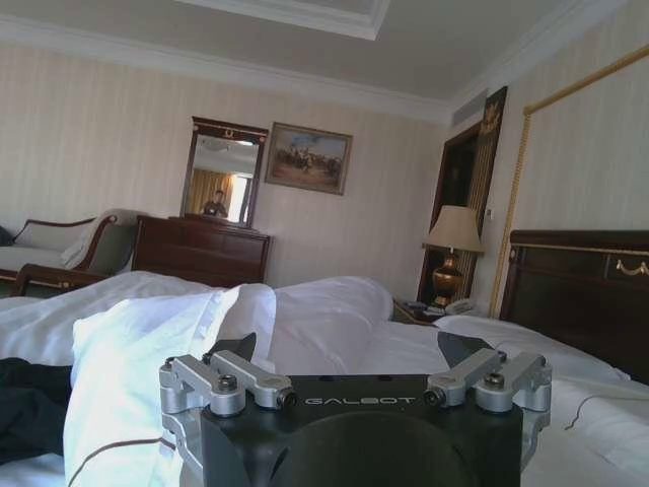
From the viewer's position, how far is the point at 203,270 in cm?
350.6

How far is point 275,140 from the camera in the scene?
395.4 cm

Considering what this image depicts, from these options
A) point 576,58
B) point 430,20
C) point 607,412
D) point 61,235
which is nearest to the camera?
point 607,412

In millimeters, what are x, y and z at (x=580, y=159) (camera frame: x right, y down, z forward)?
(1260, -442, 1967)

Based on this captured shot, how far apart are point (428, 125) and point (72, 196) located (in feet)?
11.752

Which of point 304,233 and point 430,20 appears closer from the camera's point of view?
point 430,20

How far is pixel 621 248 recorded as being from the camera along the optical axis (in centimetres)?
156.6

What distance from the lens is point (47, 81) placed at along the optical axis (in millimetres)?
3775

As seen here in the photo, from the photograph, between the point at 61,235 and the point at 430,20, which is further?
the point at 61,235

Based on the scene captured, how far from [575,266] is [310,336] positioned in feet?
4.800

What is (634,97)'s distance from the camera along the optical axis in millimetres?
1698

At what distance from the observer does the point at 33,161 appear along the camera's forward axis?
3.798 m

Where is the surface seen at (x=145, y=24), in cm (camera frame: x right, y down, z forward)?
(-153.9, -190.7, 337.3)

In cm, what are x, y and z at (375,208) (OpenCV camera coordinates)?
(50.0, -40.9, 406.1)

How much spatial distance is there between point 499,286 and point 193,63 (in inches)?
134.69

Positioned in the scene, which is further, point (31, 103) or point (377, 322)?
point (31, 103)

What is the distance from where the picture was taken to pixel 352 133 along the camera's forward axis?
4013 millimetres

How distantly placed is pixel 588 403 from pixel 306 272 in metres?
3.122

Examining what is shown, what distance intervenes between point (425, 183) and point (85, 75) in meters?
3.476

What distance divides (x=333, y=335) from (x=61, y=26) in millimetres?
4284

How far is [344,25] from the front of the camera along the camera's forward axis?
9.765ft

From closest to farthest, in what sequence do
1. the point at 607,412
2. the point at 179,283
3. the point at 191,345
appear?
the point at 191,345
the point at 607,412
the point at 179,283

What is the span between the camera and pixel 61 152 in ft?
12.516
